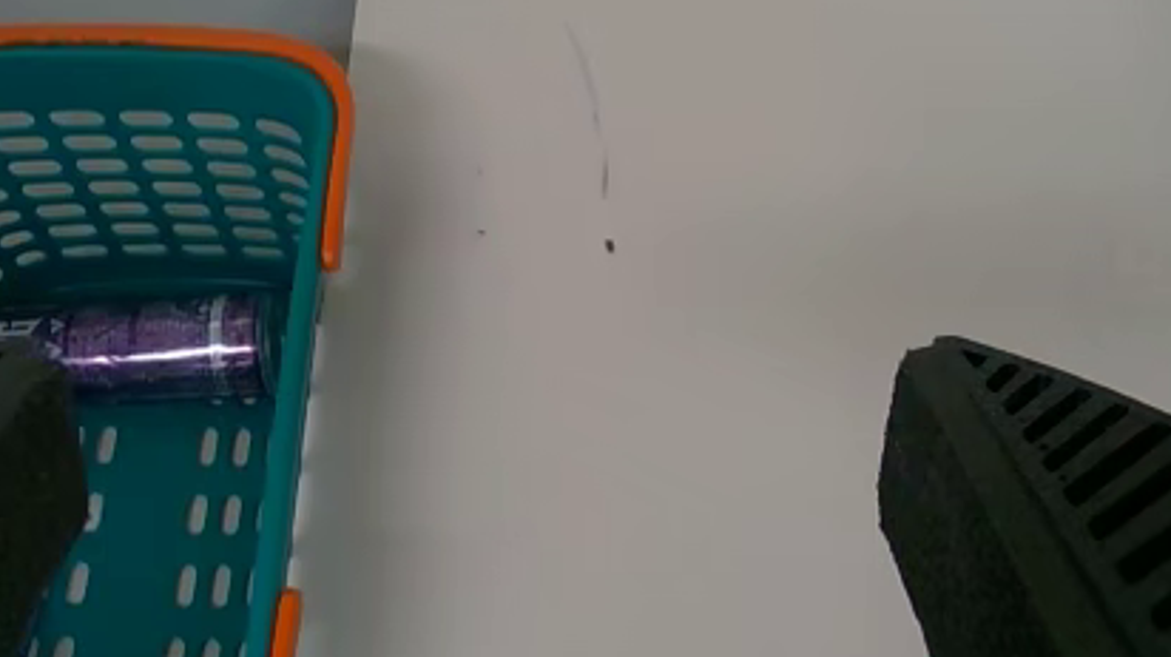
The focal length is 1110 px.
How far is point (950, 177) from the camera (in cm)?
52.3
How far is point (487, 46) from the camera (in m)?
0.557
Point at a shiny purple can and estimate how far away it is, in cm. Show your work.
Pixel: (214, 345)
Edges: (128, 305), (131, 399)
Apparent size = sqrt((131 - 128)**2 + (399 - 305)**2) = 94 px
True size ~ 4.9 cm
Depth = focal length * true size / apparent size = 1110 * 4.9 / 94 = 57.9 cm
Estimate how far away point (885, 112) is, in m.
0.540
